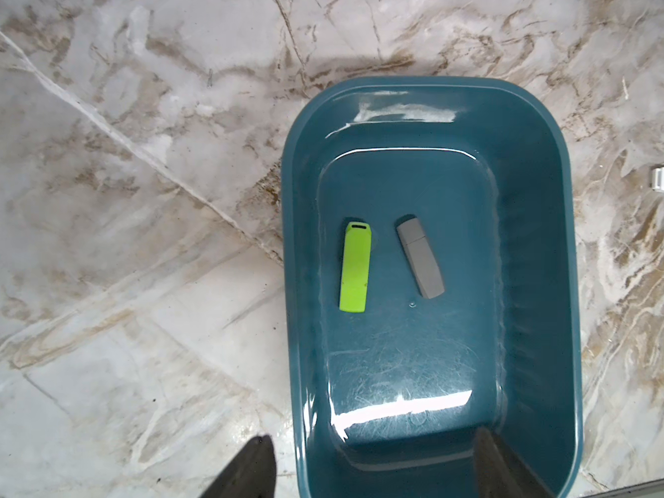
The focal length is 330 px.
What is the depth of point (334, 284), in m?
0.233
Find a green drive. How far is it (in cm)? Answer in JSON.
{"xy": [356, 268], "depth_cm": 22.9}
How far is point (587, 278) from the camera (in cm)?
26.8
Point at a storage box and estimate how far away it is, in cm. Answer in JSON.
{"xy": [544, 260], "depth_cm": 22.6}
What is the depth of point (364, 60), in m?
0.240
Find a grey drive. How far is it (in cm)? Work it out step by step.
Location: (420, 256)
Endpoints: (406, 220), (436, 296)
Size in the image = √((436 − 406)² + (296 − 220)²) = 82 px
Real size ≈ 5.5 cm
Depth = focal length × real size ÷ size in the image = 330 × 5.5 ÷ 82 = 22.1 cm
